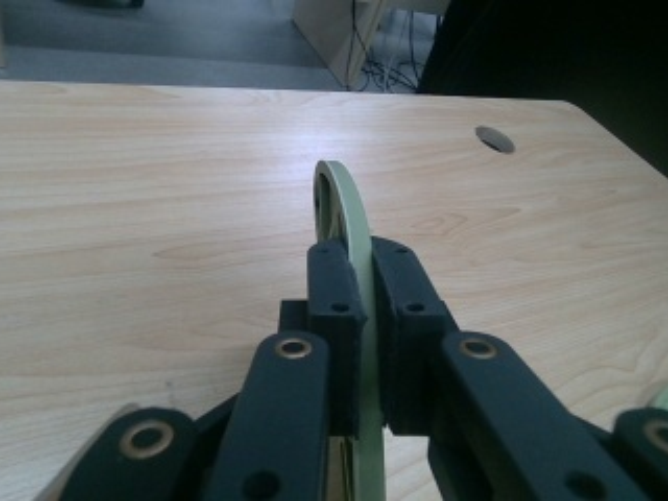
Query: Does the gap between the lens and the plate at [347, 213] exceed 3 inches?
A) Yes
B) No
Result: A
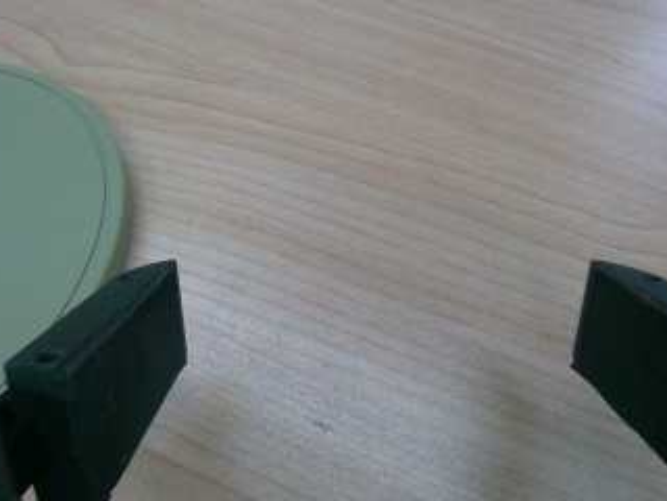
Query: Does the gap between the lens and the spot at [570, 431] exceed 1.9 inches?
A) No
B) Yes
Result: B
